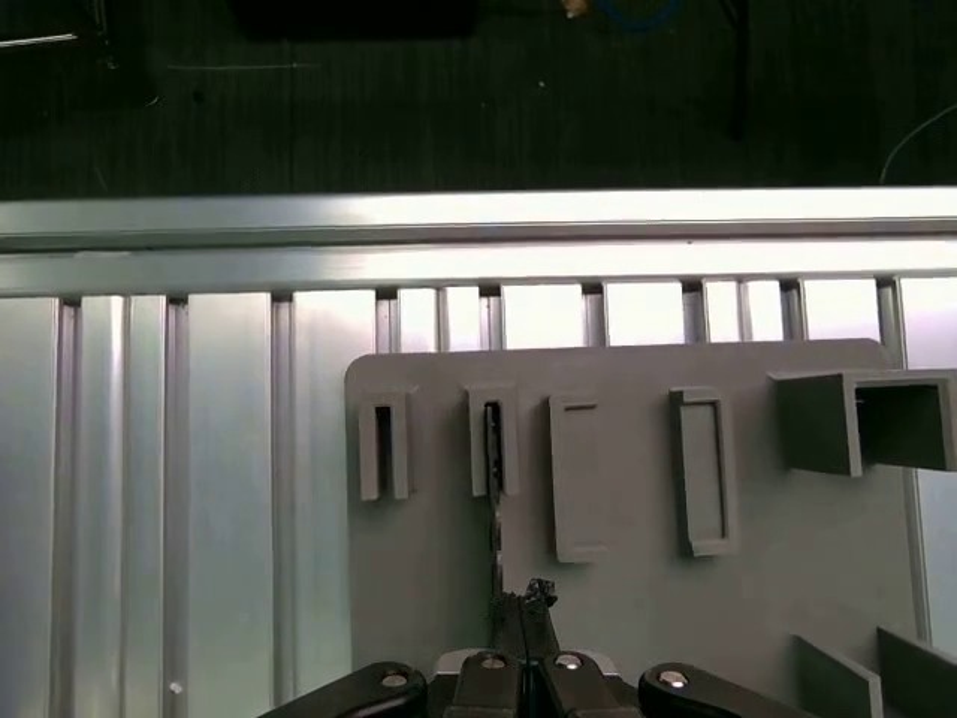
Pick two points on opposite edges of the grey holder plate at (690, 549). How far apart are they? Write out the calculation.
Real size ≈ 21.1 cm
Edges: (351, 533), (911, 518)
Apparent size = √((911 - 351)² + (533 - 518)²) = 560 px
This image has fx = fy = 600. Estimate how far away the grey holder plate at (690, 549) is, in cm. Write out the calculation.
Depth = focal length · real size / apparent size = 600 · 21.1 / 560 = 22.6 cm
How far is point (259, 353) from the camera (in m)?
0.223
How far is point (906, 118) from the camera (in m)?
1.145
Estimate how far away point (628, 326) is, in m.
0.229
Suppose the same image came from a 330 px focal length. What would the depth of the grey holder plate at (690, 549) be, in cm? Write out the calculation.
Depth = focal length · real size / apparent size = 330 · 21.1 / 560 = 12.4 cm
